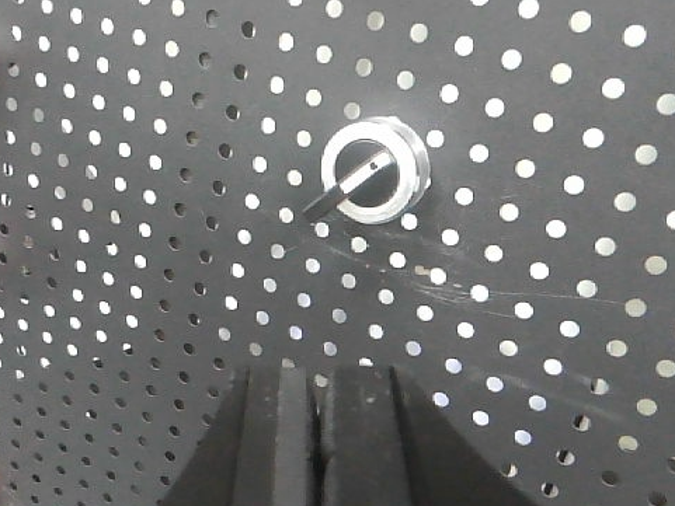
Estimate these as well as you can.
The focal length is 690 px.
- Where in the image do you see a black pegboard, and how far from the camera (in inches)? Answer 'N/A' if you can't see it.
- (574, 271), 9.8 inches
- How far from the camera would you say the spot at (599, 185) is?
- Its depth is about 9.3 inches.
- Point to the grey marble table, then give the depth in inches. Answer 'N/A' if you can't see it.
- N/A
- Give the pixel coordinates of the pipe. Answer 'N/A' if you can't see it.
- N/A
